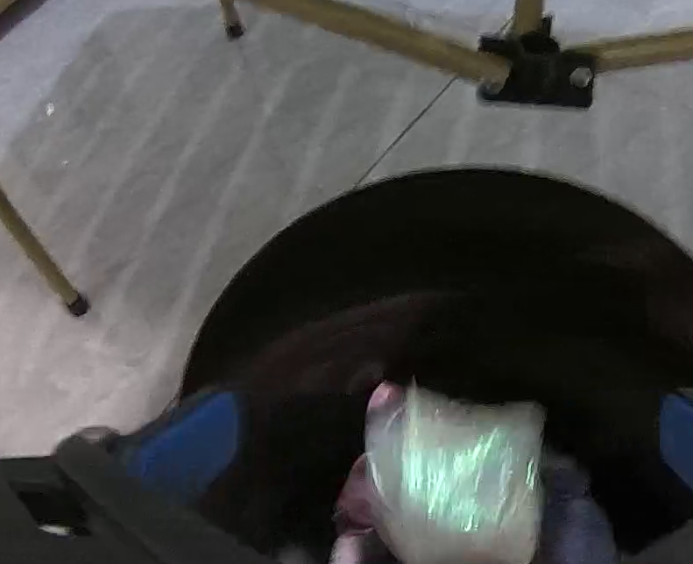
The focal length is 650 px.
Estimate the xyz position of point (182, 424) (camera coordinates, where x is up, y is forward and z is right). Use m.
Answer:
(-0.025, 0.111, -0.029)

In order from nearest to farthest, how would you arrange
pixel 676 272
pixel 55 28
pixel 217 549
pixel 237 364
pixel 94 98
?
pixel 217 549
pixel 676 272
pixel 237 364
pixel 94 98
pixel 55 28

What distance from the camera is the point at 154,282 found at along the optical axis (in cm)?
62.4

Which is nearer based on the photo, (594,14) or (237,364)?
(237,364)

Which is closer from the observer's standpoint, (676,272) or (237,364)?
(676,272)

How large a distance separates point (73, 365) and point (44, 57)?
0.558 metres

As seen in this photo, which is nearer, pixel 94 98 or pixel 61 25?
pixel 94 98

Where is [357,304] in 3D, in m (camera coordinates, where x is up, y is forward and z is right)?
(-0.012, 0.335, 0.006)

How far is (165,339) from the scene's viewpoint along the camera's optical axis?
58.8cm

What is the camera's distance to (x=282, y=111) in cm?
72.4

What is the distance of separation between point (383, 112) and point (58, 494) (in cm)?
65.7

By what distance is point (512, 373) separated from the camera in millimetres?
382

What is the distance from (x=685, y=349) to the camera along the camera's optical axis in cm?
25.6

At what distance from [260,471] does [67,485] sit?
235 mm

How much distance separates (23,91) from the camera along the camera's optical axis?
854mm

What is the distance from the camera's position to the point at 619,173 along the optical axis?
606 millimetres

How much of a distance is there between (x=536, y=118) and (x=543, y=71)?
444mm

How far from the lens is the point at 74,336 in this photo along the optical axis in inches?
23.85

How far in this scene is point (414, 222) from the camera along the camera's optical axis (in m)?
0.297

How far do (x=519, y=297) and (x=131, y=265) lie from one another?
43.7 centimetres

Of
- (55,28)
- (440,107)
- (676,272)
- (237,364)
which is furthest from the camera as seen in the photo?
(55,28)

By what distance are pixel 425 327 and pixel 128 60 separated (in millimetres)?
678

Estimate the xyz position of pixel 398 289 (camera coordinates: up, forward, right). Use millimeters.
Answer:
(-4, 335, 26)
